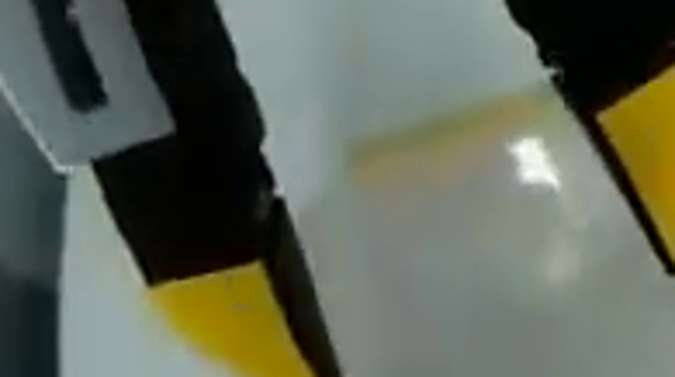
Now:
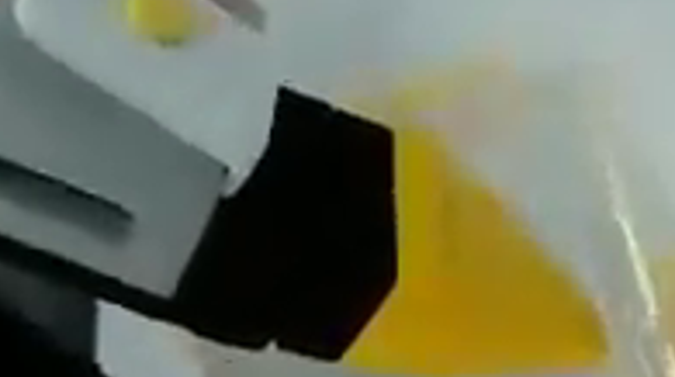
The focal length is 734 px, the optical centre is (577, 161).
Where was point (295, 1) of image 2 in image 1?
[260, 54]
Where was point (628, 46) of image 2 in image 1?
hidden
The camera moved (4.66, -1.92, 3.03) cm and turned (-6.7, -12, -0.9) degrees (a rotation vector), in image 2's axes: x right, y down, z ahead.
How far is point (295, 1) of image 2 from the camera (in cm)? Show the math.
In image 1: (260, 54)
Lens distortion: too large to triangulate
Depth ≈ 30.2 cm
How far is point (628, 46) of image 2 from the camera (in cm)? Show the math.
In image 1: hidden, so can't triangulate
Depth ≈ 24.1 cm
